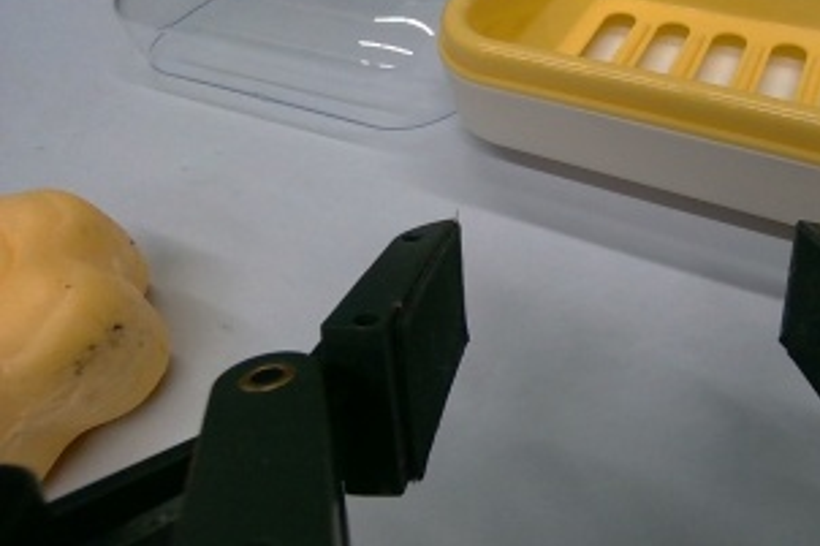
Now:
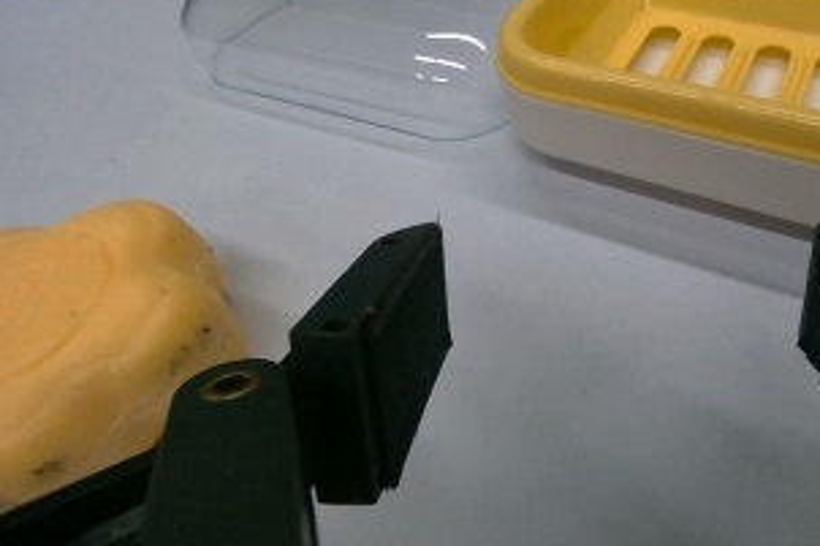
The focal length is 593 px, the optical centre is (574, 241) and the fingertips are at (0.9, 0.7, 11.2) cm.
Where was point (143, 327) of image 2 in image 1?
[42, 324]
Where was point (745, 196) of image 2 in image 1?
[699, 187]
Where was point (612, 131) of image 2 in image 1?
[559, 119]
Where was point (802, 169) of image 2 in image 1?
[751, 157]
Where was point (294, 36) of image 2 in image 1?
[239, 21]
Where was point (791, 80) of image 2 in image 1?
[746, 67]
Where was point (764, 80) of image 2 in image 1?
[719, 67]
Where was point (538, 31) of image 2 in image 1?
[485, 16]
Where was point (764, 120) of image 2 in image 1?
[718, 108]
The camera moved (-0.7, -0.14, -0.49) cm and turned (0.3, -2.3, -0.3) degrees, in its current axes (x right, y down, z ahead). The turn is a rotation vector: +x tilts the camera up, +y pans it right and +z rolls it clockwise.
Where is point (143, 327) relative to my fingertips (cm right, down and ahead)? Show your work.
Same point in image 1: (42, 324)
Lens distortion: small
Corrected for the turn = (42, 324) rotated by (-0.3, 2.3, 0.3) degrees = (83, 322)
Disparity in x = 83 − 143 = -60 px
Pixels from centre = 83 − 574 = -491 px
Depth = (focal length × move right − pixels from centre × move ahead) ÷ disparity = (593 × (-0.7) − (-491) × (-0.49)) ÷ (-60) = (-415.1 − 240.59) ÷ (-60) = -655.69 ÷ (-60) = 10.9 cm
Right of the camera = (x − centre x) × depth ÷ focal length = (143 − 574) × 10.9 ÷ 593 = -7.9 cm
Down from the camera = (y − centre y) × depth ÷ focal length = (327 − 241) × 10.9 ÷ 593 = 1.6 cm
Offset = (right, down, depth) − fingertips = (-7.9, 1.6, 10.9) − (0.9, 0.7, 11.2) = (-8.8, 0.9, -0.3) cm
Between the fingers? no
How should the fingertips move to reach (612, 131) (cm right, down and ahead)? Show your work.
Same point in image 1: (559, 119)
Lens distortion: small
Corrected for the turn = (559, 119) rotated by (-0.3, 2.3, 0.3) degrees = (583, 122)
Disparity in x = 583 − 612 = -29 px
Pixels from centre = 583 − 574 = 9 px
Depth = (focal length × move right − pixels from centre × move ahead) ÷ disparity = (593 × (-0.7) − 9 × (-0.49)) ÷ (-29) = (-415.1 − (-4.41)) ÷ (-29) = -410.69 ÷ (-29) = 14.2 cm
Right of the camera = (x − centre x) × depth ÷ focal length = (612 − 574) × 14.2 ÷ 593 = 0.9 cm
Down from the camera = (y − centre y) × depth ÷ focal length = (131 − 241) × 14.2 ÷ 593 = -2.6 cm
Offset = (right, down, depth) − fingertips = (0.9, -2.6, 14.2) − (0.9, 0.7, 11.2) = (0.0, -3.3, 3.0) cm
Between the fingers? no
